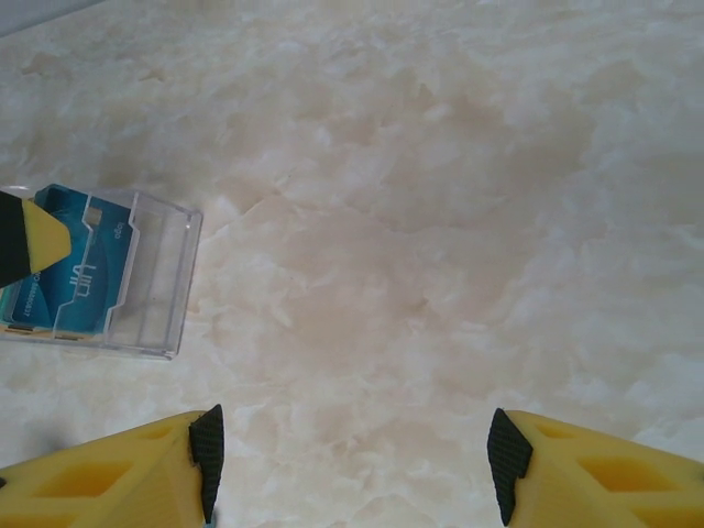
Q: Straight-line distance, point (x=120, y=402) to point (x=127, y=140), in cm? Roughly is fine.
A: Around 21 cm.
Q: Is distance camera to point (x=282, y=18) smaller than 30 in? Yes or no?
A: Yes
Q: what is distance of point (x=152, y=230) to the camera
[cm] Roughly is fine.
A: 33 cm, roughly.
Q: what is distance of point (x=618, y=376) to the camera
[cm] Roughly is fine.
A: About 21 cm.
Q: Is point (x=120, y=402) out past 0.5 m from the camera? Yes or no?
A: No
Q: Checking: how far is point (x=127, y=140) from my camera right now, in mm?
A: It's 362 mm away.
